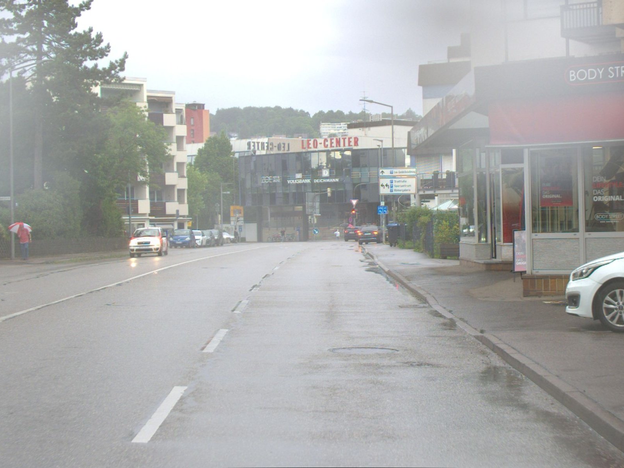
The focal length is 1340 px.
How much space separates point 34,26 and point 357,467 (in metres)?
62.8

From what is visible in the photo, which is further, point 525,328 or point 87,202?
point 87,202

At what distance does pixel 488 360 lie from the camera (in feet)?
46.0

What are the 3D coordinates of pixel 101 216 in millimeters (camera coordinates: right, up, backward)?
(-12166, 1025, -77634)

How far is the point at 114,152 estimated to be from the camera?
239ft

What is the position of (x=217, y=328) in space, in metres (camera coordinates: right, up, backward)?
(-1.27, -1.27, -18.03)

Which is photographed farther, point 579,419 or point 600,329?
point 600,329

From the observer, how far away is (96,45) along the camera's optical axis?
69.3 meters

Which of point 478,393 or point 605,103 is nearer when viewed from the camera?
point 478,393

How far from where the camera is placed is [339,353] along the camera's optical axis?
15.1 metres

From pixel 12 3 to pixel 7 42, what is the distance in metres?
3.03

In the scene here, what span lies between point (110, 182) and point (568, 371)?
61.8 metres

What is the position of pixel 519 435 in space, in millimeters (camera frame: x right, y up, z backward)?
(1460, -1406, -9400)

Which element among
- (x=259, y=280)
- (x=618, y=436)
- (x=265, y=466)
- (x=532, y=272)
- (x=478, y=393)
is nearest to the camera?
(x=265, y=466)

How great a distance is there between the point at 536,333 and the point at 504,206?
16.0 metres

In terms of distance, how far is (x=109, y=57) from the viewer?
2734 inches

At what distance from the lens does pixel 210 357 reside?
14.7 metres

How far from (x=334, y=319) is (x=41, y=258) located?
39.4 metres

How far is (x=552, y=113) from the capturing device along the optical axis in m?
21.2

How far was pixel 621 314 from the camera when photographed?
15747 mm

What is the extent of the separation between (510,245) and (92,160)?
4511 centimetres

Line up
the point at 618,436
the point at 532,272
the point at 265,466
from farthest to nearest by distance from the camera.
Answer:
1. the point at 532,272
2. the point at 618,436
3. the point at 265,466

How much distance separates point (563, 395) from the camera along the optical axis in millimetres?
10715
